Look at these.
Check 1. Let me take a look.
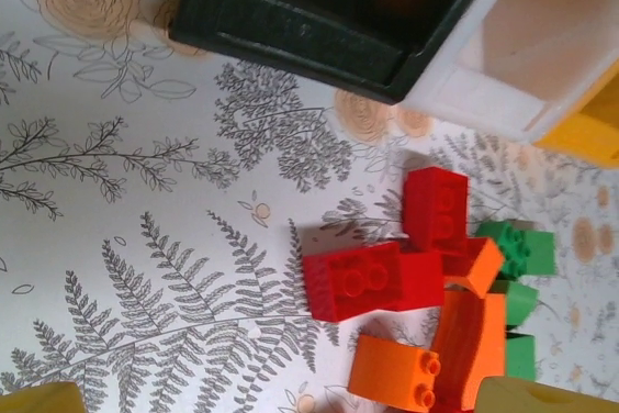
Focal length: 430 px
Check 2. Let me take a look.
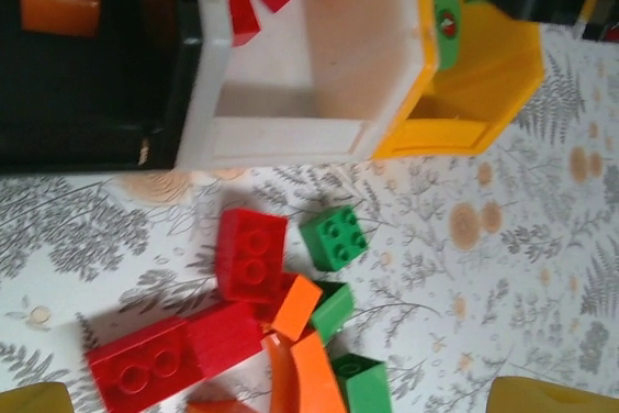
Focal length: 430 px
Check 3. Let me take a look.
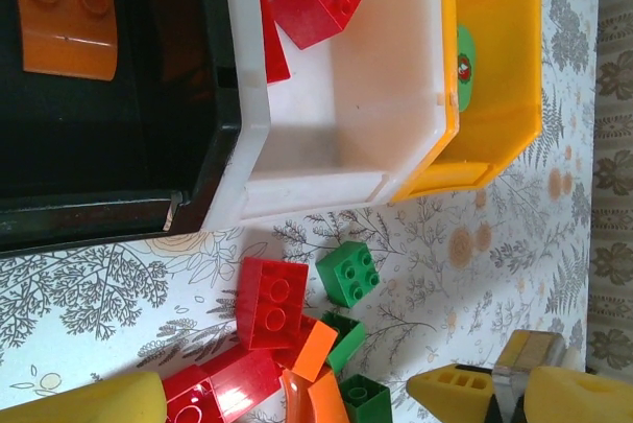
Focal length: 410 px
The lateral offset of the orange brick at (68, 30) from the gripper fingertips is 4.2 inches to the left.
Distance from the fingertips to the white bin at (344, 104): 7.9 inches.
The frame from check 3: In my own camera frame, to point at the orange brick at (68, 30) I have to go up.
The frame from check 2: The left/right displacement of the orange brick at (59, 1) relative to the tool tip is 3.8 inches to the left.
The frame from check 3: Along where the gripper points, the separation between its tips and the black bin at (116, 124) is 4.6 inches.
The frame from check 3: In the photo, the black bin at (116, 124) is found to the left of the gripper.
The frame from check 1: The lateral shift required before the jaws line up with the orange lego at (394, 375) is 2.4 inches to the right.
